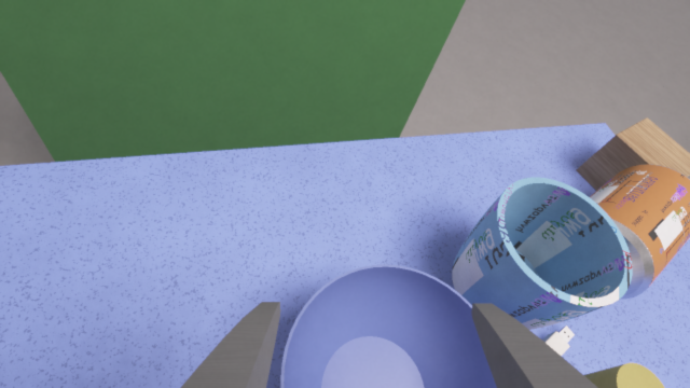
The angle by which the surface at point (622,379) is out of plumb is 88 deg.
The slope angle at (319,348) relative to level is 50 deg.
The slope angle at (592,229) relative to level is 89 deg.
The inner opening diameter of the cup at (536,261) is 3.2 inches.
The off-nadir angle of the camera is 36 deg.
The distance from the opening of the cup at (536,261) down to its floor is 2.9 inches.
